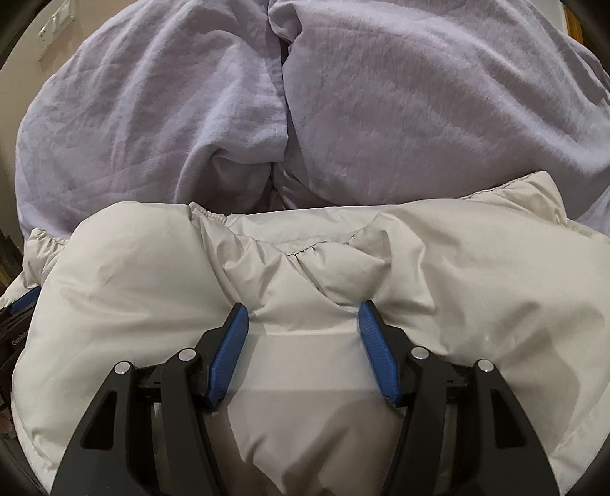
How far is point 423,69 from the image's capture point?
0.096m

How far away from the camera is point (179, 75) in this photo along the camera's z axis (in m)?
0.138

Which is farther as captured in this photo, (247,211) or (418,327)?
(247,211)

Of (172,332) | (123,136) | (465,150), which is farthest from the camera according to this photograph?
(123,136)

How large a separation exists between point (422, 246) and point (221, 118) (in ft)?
0.513

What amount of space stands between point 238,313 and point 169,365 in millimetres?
43

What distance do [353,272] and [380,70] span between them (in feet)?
0.389

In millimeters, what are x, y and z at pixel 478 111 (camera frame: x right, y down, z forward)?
(106, -83, 97)

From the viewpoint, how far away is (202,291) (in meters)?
0.111

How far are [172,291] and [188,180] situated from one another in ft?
0.363

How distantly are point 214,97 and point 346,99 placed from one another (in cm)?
10.4

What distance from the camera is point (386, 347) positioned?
0.080 m

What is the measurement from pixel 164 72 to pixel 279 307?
0.205 meters

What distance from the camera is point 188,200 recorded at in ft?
0.624

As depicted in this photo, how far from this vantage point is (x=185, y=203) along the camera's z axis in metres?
0.190

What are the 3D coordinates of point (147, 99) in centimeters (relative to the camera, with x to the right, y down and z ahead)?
(-13.2, -12.5, 13.8)

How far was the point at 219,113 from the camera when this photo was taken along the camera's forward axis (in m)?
0.149

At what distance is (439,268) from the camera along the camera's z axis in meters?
0.095

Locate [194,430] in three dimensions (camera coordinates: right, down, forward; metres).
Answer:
(-0.029, 0.048, 0.044)

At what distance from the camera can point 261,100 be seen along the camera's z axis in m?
0.153

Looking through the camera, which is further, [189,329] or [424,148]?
[424,148]

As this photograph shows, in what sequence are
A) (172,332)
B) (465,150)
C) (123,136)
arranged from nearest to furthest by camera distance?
(172,332), (465,150), (123,136)

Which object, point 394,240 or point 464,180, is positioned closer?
point 394,240
